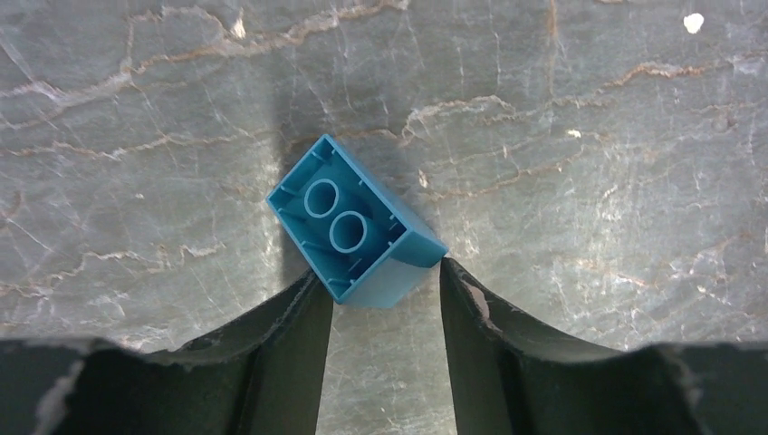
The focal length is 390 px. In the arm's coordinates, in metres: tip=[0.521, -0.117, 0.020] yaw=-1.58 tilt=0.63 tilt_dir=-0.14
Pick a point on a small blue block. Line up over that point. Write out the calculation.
Small blue block: at (371, 248)
Going straight down, the gripper lands at: (385, 267)
Offset right in the picture ≈ -0.006 m
Offset up in the picture ≈ 0.018 m
Picture right, in the arm's axes = (cos(yaw), sin(yaw)) = (cos(-1.58), sin(-1.58)) = (-0.009, -1.000)
Picture up, in the arm's axes = (-sin(yaw), cos(yaw)) = (1.000, -0.009)
Move = offset right * picture right + offset up * picture up = -0.006 * (-0.009, -1.000) + 0.018 * (1.000, -0.009) = (0.018, 0.006) m
Target = tip + move = (0.521, -0.117) + (0.018, 0.006) = (0.539, -0.111) m
Length of the move = sqrt(0.018^2 + 0.006^2) = 0.019 m
Lined up already (within 0.02 m)? 0.019 < 0.02, so yes
